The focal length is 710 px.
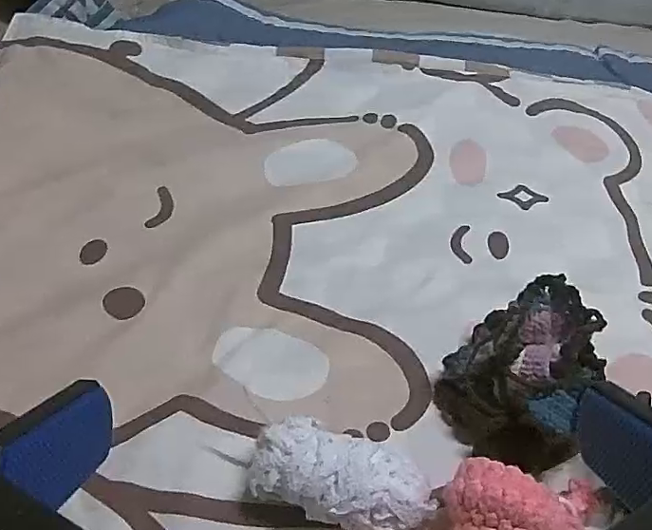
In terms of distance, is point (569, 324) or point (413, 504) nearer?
point (413, 504)

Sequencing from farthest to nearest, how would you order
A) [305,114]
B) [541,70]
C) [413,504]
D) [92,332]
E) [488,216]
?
[541,70], [305,114], [488,216], [92,332], [413,504]

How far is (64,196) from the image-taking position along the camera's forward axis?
46.0 cm

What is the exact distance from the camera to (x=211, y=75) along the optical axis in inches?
21.74

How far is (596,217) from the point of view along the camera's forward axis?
1.603 ft

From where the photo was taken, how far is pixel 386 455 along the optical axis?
0.313 m

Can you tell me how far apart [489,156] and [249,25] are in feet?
0.809

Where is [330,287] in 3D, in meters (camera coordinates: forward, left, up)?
(0.431, -0.003, -0.014)

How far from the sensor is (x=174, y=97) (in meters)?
0.535

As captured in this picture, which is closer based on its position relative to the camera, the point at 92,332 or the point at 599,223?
the point at 92,332

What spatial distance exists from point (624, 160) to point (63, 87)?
0.451m

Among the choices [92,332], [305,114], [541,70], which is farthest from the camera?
[541,70]

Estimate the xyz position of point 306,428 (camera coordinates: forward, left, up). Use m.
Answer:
(0.317, 0.009, -0.075)

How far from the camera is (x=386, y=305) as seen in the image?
42.3 cm

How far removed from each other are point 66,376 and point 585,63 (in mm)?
555

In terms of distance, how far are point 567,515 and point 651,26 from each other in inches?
26.11

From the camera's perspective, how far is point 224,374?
0.380 meters

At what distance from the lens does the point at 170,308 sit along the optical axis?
1.335ft

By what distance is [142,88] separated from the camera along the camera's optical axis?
0.531 meters

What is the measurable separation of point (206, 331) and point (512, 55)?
1.368 ft

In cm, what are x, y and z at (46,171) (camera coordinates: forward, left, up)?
(46.5, 19.6, 6.3)

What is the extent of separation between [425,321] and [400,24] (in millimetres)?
397

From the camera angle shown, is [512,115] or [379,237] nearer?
[379,237]
